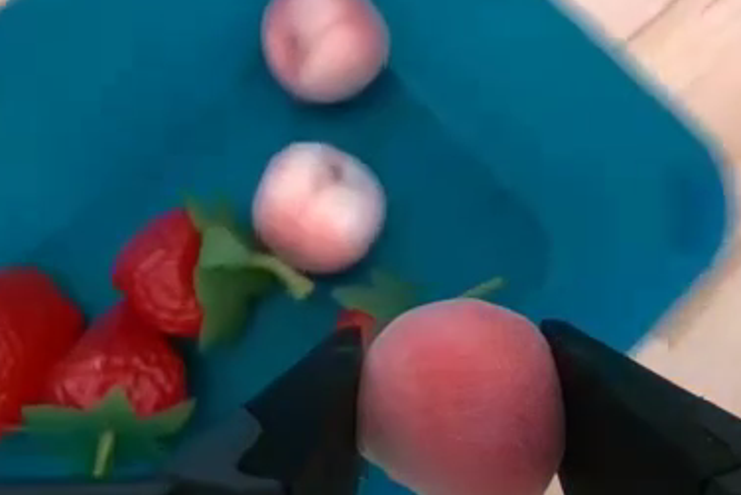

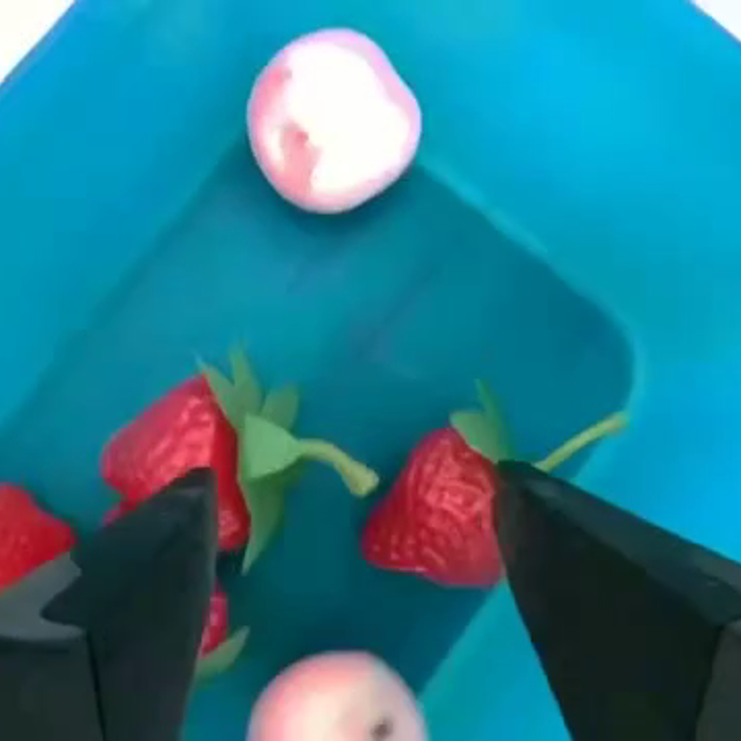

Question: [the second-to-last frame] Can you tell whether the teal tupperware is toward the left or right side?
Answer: Left.

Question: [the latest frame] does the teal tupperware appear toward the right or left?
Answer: Right.

